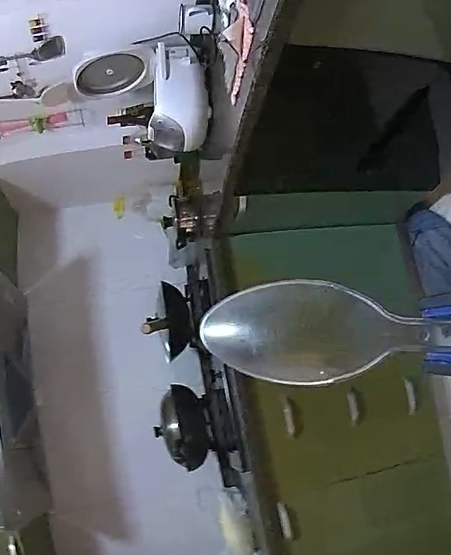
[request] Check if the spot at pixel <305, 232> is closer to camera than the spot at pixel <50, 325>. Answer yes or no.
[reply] Yes
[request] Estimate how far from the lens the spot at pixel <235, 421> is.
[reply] The spot at pixel <235, 421> sits about 1.48 m away.
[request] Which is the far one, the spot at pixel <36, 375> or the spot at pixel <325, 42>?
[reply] It's the spot at pixel <36, 375>.
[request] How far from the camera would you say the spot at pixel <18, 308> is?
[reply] 1.88 m or so.
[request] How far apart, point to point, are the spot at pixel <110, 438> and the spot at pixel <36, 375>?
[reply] Estimated: 0.42 m.
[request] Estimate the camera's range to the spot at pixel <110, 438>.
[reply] Close to 1.88 m.
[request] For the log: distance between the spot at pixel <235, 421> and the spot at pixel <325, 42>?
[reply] About 1.14 m, straight-line.
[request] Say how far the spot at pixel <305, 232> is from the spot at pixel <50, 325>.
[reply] My estimate is 1.15 m.
